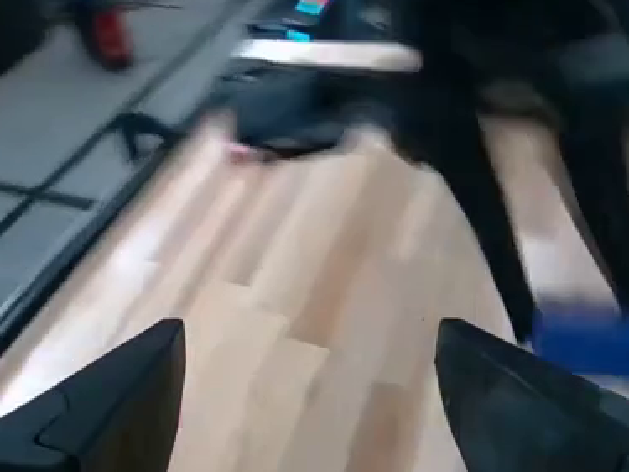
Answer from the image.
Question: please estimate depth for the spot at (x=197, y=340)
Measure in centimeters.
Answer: It's about 46.4 centimeters away.

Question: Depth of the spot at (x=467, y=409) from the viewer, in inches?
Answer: Close to 3.7 inches.

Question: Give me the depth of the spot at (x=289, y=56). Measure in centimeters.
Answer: About 86.4 centimeters.

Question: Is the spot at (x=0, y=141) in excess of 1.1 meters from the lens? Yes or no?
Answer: yes

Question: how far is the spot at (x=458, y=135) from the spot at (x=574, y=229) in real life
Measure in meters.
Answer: Close to 0.422 meters.

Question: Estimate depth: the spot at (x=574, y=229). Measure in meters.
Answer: Its depth is about 0.532 meters.

